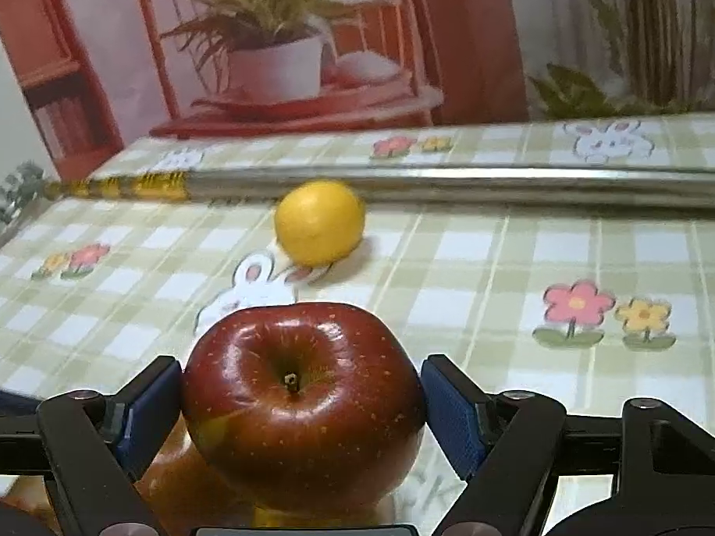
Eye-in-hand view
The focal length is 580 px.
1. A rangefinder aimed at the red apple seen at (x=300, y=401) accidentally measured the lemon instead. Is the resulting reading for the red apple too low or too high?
too high
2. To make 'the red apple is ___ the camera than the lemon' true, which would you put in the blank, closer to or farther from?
closer to
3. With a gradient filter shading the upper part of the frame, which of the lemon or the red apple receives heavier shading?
the lemon
